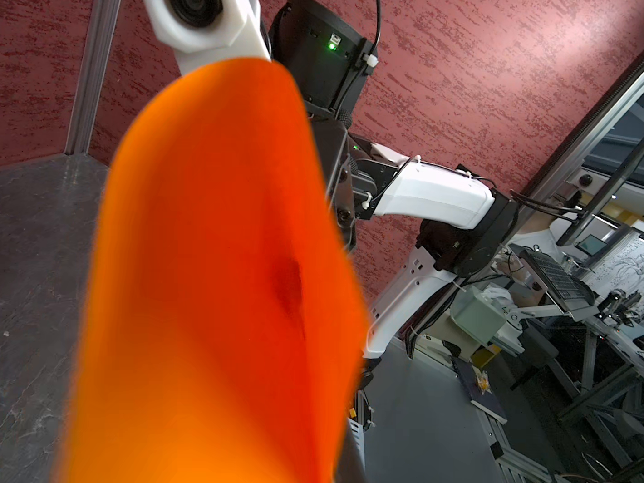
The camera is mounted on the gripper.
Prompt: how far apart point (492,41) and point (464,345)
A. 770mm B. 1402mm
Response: A

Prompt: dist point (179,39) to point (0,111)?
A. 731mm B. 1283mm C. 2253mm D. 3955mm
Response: A

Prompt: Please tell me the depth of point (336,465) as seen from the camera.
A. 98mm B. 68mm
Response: B

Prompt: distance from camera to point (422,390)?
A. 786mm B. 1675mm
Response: A

